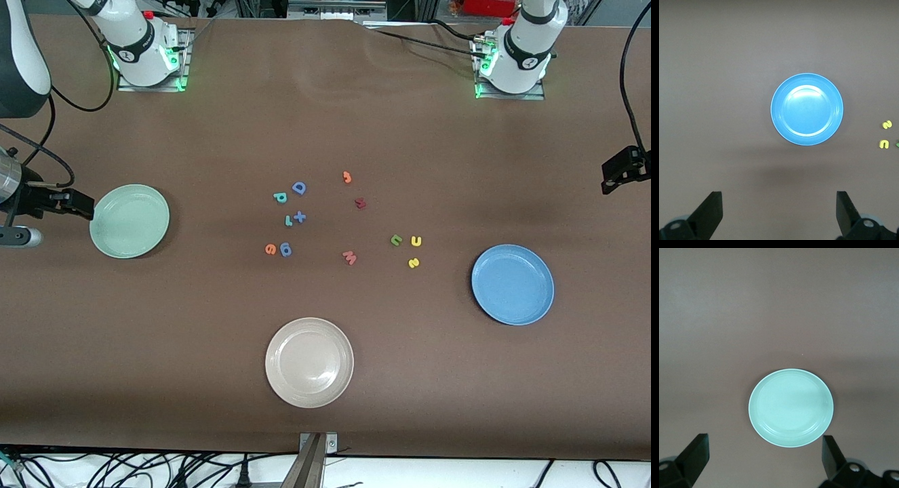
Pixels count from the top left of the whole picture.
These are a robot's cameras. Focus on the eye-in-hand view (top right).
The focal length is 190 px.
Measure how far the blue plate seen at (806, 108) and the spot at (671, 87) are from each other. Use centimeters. 39.0 cm.
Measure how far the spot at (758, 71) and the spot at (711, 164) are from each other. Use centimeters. 30.2 cm.
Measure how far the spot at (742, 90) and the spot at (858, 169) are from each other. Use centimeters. 40.4 cm.
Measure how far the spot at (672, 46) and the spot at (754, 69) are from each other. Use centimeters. 23.7 cm.
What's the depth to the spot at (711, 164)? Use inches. 22.8 in.
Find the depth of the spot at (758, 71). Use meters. 0.549 m.
